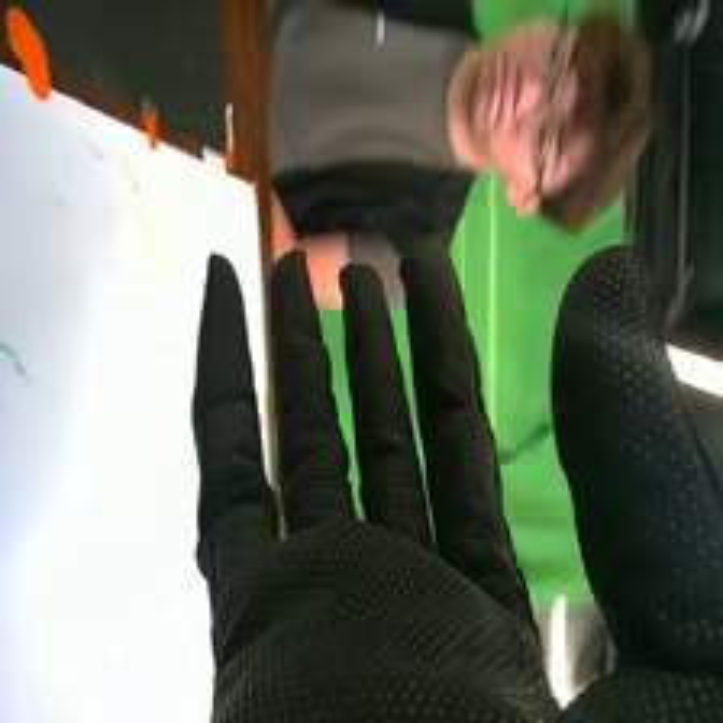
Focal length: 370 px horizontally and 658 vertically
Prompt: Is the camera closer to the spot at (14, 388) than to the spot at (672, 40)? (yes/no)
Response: yes

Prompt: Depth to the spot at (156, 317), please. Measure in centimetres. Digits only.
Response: 25.2

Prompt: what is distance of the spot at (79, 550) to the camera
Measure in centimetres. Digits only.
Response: 18.8

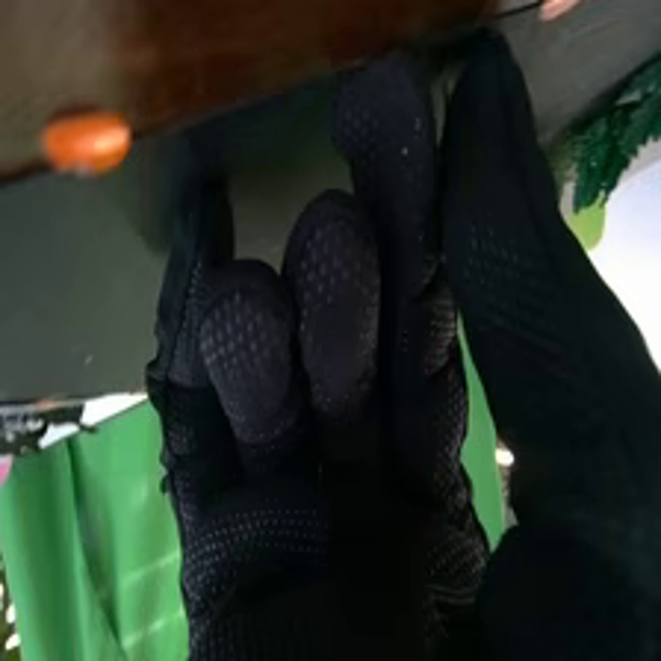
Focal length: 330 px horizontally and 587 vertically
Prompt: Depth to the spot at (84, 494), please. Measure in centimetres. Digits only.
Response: 126.6

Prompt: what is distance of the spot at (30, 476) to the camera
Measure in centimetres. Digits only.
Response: 124.4

